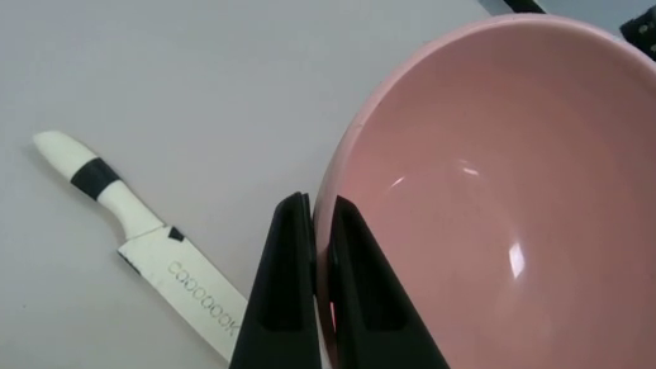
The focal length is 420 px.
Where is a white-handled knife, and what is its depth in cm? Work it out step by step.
Pixel: (157, 251)
Edges: (122, 257), (160, 219)
Size in the image = sqrt((160 - 122)**2 + (257 - 219)**2) = 54 px
Real size ~ 4.0 cm
Depth = focal length * real size / size in the image = 420 * 4.0 / 54 = 31.1 cm
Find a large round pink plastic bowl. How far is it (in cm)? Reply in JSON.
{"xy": [512, 166], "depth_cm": 15.4}
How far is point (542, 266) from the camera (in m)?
0.159
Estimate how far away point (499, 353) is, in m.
0.155
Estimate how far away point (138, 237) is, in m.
0.314
